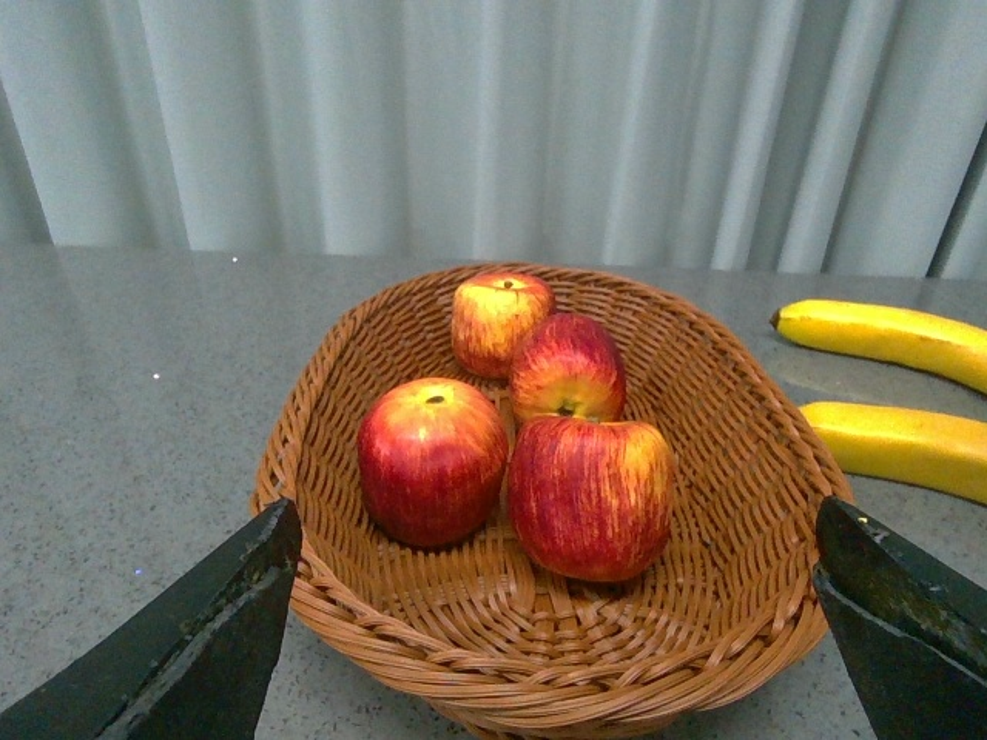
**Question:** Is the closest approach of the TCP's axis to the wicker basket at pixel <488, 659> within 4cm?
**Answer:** No

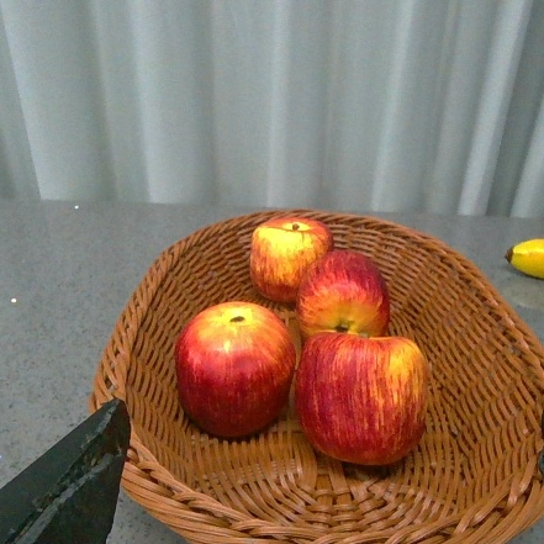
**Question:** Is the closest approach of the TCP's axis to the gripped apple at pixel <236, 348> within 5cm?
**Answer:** No

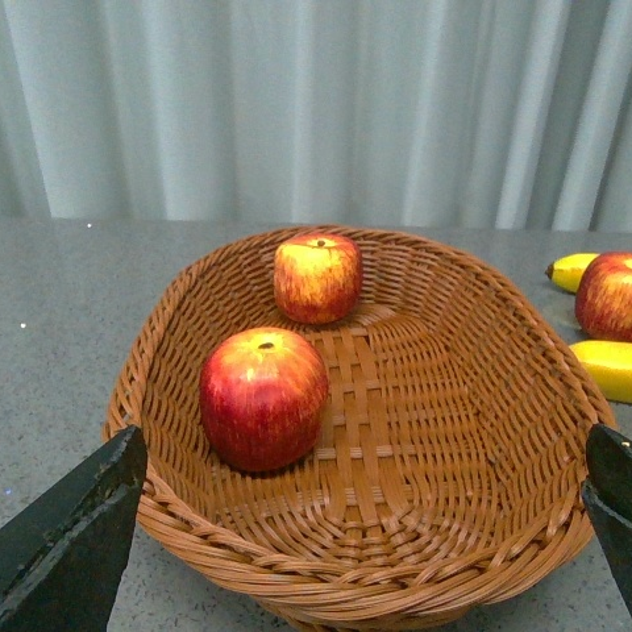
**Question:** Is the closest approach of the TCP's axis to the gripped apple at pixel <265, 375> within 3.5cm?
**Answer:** No

